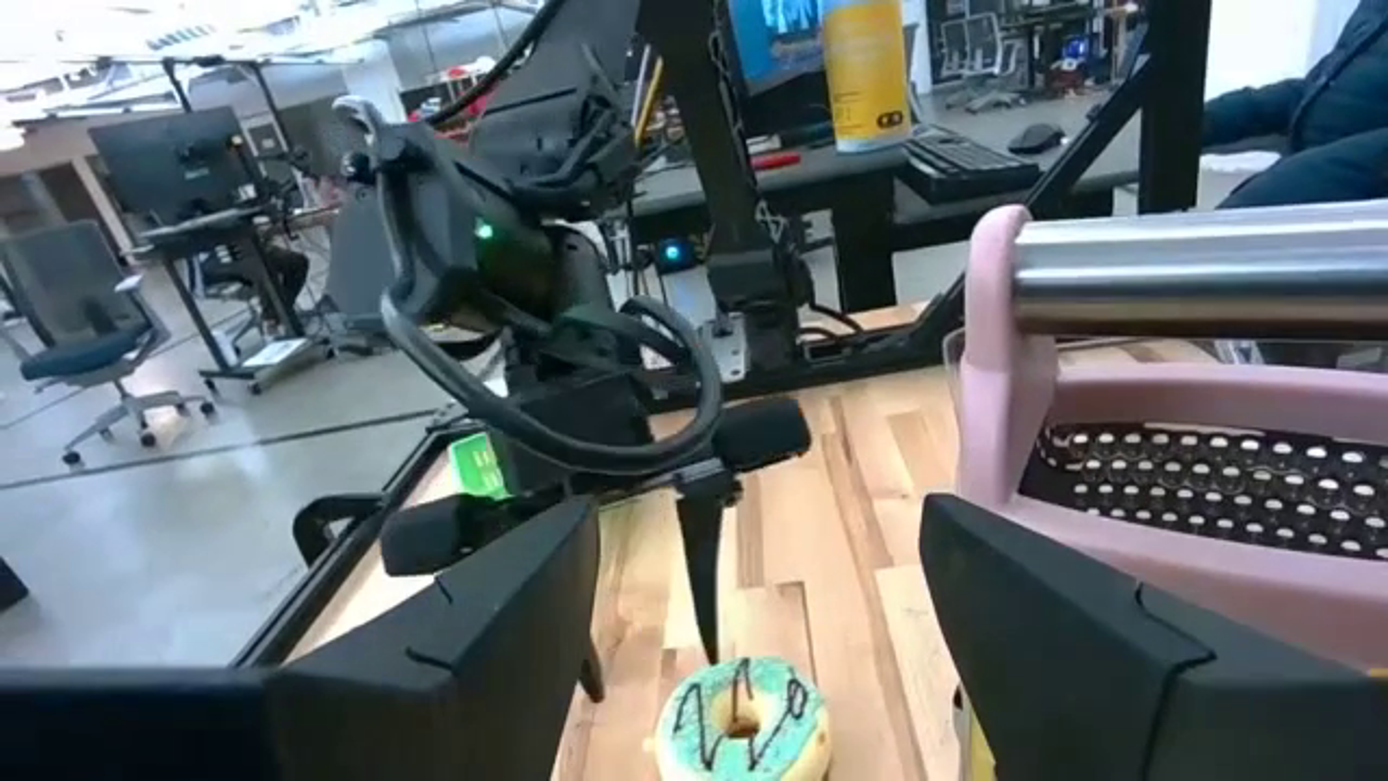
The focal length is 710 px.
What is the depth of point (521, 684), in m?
0.073
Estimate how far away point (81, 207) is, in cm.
449.1
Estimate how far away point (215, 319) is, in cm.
404.3
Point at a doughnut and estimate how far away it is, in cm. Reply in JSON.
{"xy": [744, 719], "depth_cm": 33.8}
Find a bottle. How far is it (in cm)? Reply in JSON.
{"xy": [864, 42], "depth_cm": 91.4}
